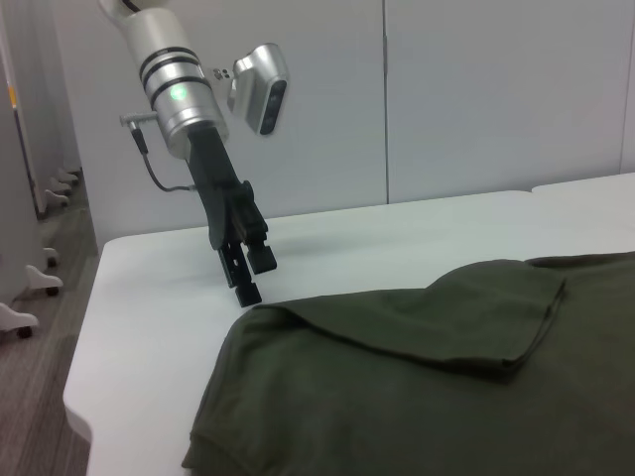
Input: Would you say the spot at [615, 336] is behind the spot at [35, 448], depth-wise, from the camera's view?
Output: No.
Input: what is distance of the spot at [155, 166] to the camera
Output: About 0.795 meters.
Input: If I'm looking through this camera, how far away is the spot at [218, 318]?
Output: About 0.543 meters.
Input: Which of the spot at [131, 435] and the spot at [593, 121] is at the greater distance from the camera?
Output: The spot at [593, 121].
